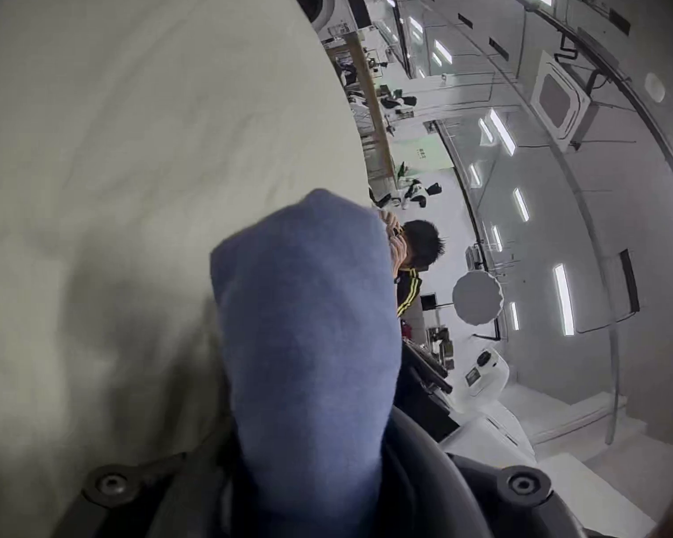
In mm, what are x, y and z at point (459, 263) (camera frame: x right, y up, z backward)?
(4220, 219, -8023)

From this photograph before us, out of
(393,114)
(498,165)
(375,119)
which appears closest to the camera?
(375,119)

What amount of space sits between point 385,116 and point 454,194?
226.05 inches

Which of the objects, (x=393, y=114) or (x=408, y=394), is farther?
(x=393, y=114)

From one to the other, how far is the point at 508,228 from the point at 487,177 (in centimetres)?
197.6

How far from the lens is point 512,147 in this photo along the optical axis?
12.804 feet

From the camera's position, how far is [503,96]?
497.3 centimetres

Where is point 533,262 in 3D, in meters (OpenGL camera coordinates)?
(6.159, 0.250, -6.386)

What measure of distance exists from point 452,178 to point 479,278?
6830 mm

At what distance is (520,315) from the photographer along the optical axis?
7.22 meters

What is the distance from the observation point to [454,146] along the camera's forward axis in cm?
892.1

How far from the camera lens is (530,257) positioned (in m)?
6.47

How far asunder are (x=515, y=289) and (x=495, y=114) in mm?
5830

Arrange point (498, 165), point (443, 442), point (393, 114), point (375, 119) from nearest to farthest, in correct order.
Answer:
point (443, 442) < point (375, 119) < point (393, 114) < point (498, 165)

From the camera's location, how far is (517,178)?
20.590 feet

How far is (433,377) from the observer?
0.617 ft

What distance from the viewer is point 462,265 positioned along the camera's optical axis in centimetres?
801.1

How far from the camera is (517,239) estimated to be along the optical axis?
22.760 feet

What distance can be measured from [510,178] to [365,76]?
304.89 inches

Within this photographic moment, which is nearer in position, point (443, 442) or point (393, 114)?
point (443, 442)

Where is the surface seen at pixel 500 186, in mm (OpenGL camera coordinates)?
(5583, 2793, -7185)

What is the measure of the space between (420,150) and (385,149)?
3.60 metres
